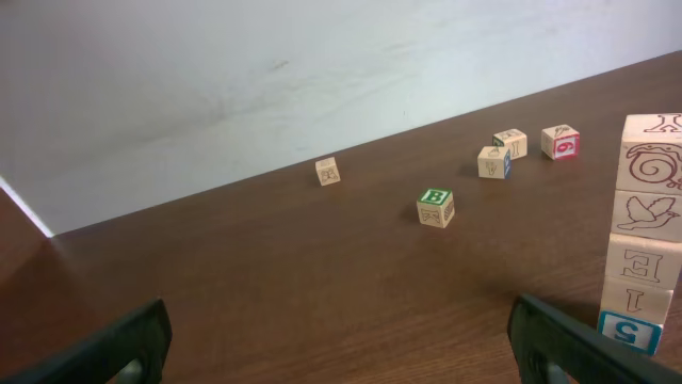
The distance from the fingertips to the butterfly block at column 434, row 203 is 0.294 m.
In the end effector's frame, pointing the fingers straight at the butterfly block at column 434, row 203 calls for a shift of 0.099 m to the right and 0.101 m down.
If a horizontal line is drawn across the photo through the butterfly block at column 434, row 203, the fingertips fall below it.
